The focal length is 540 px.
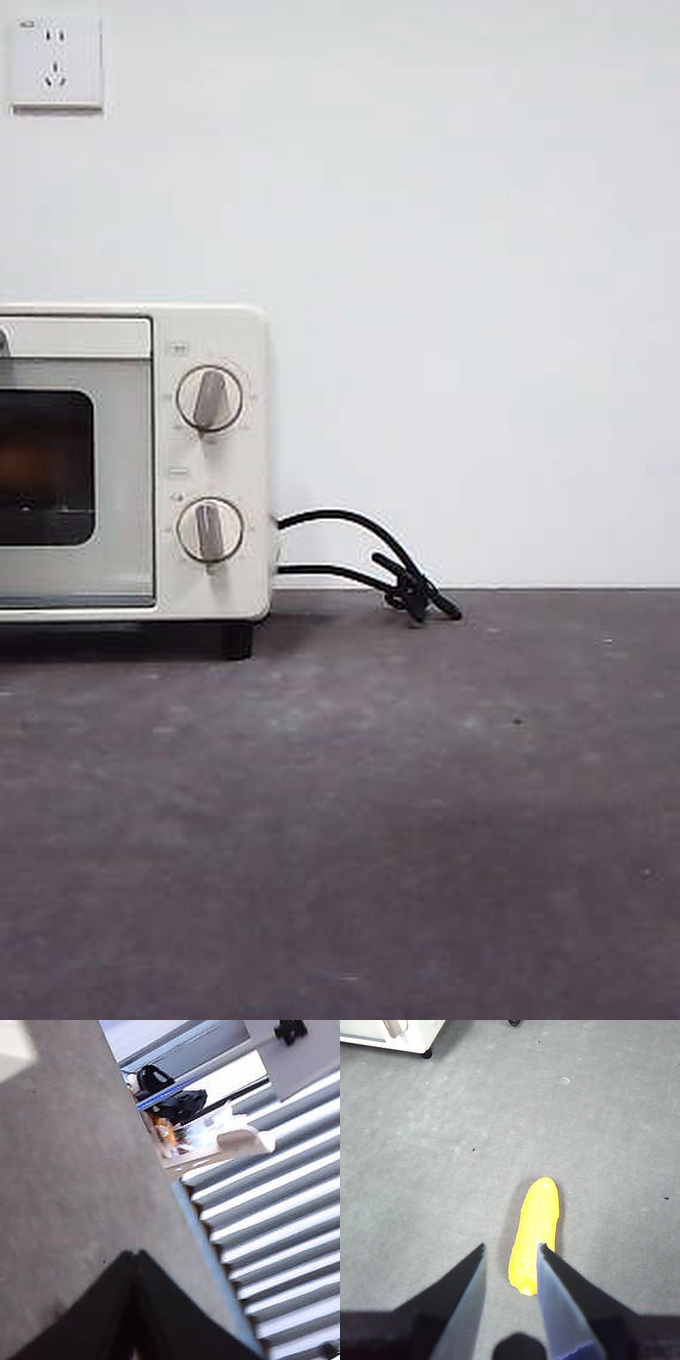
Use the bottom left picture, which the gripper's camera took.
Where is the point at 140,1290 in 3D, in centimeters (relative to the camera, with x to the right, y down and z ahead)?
(-0.6, 2.0, 10.9)

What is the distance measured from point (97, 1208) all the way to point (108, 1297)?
0.645 m

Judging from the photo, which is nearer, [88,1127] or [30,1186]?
[30,1186]

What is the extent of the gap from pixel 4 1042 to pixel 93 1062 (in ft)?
2.352

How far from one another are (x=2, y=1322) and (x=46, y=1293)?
0.078 m

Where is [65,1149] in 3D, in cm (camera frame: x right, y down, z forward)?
(-14.2, -5.5, 72.5)

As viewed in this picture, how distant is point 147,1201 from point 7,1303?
438 mm

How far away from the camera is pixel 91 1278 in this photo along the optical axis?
2.158 feet

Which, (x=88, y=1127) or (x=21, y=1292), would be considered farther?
(x=88, y=1127)

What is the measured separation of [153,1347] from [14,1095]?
0.612 metres

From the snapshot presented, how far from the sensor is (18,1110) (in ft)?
2.152

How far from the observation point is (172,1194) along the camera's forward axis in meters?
1.050

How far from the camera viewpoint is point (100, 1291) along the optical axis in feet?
0.350

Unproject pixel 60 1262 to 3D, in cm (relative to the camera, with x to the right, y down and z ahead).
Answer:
(-12.4, 8.2, 61.1)

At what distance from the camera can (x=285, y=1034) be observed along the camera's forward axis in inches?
55.23

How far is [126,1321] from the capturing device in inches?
4.18

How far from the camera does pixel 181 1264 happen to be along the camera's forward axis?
3.110 feet

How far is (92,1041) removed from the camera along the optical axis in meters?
0.987

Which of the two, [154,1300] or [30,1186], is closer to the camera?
[154,1300]

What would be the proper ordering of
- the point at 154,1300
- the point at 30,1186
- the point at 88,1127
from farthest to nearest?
the point at 88,1127
the point at 30,1186
the point at 154,1300

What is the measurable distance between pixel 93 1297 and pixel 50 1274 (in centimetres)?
49.9

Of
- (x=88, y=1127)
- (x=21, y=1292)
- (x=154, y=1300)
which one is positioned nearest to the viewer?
(x=154, y=1300)

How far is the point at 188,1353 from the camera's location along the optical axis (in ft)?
0.279
